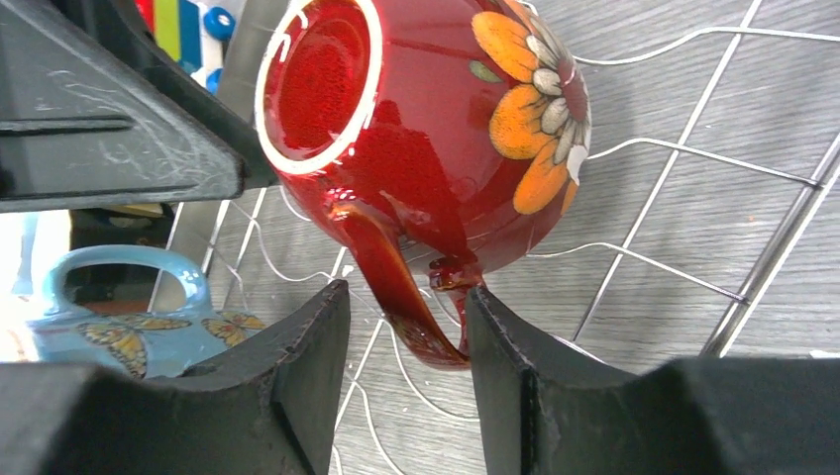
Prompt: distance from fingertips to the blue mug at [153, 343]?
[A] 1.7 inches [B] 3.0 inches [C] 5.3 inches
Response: [C] 5.3 inches

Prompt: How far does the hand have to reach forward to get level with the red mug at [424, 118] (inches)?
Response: 0.5 inches

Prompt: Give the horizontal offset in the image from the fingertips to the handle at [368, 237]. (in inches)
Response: 0.4 inches to the left

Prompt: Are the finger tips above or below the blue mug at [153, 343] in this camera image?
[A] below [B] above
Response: [B] above

